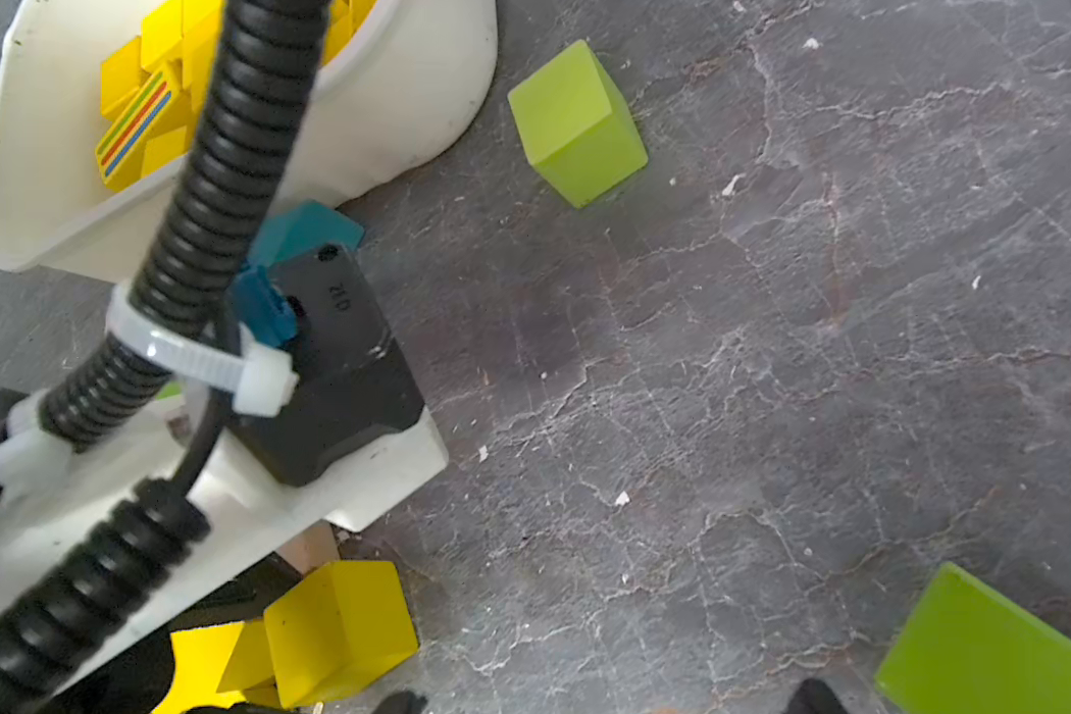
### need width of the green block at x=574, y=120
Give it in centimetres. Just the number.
3.4

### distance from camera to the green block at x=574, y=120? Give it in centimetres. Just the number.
20.8

